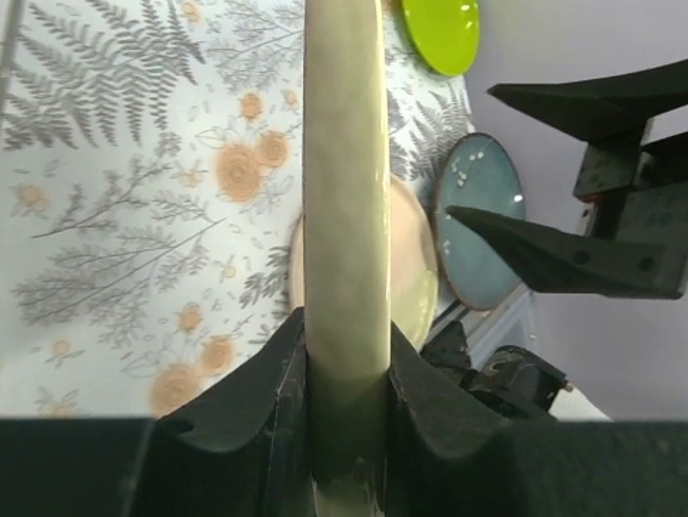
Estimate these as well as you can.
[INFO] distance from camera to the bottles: Not in the image
